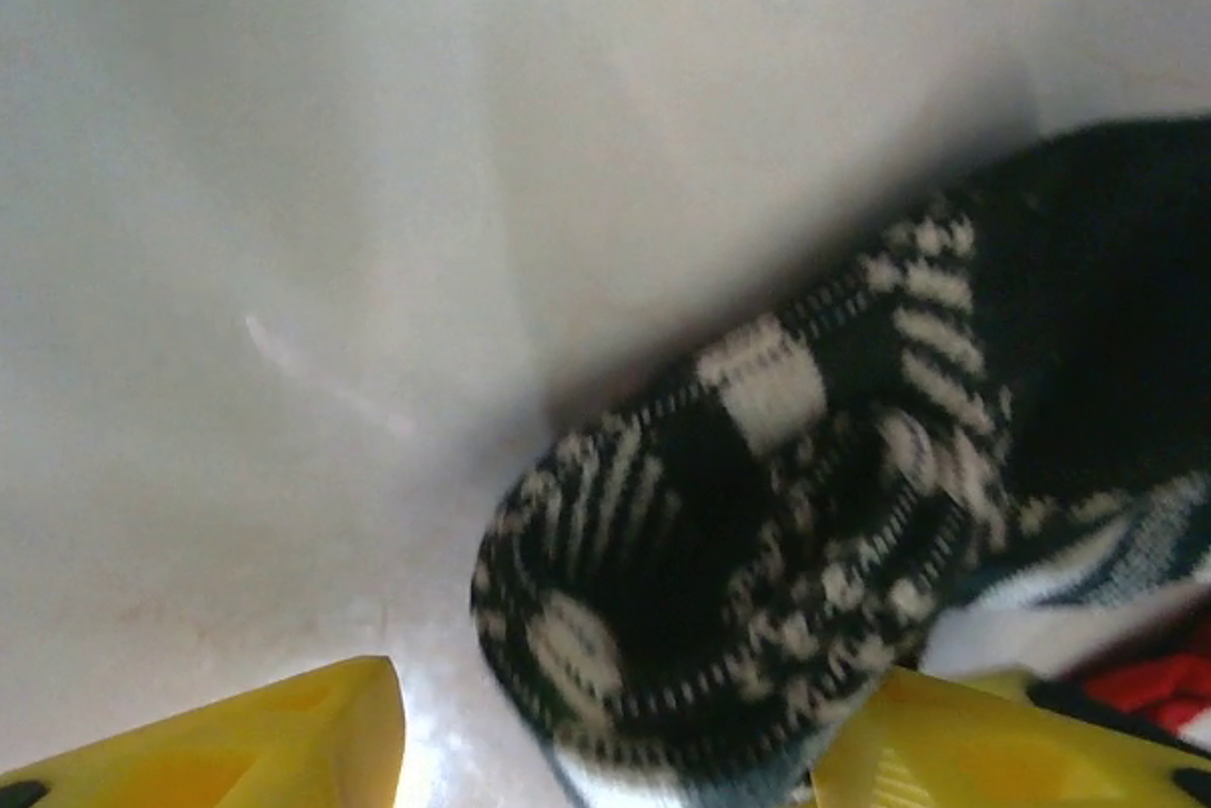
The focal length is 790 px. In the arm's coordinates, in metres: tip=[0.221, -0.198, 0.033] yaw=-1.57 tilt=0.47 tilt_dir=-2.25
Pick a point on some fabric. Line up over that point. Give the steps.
Fabric: pixel (979, 418)
Where the gripper would land: (553, 579)
Gap right in the picture ≈ 0.044 m
Gap up in the picture ≈ 0.030 m
Picture right, in the arm's axes = (cos(yaw), sin(yaw)) = (cos(-1.57), sin(-1.57)) = (0.001, -1.000)
Picture up, in the arm's axes = (-sin(yaw), cos(yaw)) = (1.000, 0.001)
Move = gap right × picture right + gap up × picture up = 0.044 × (0.001, -1.000) + 0.030 × (1.000, 0.001) = (0.030, -0.044) m
New position = tip + move = (0.221, -0.198) + (0.030, -0.044) = (0.251, -0.242) m
Distance to move = √(0.030² + (-0.044)²) = 0.053 m
Lined up already (within 0.02 m)? 0.053 ≥ 0.02, so no
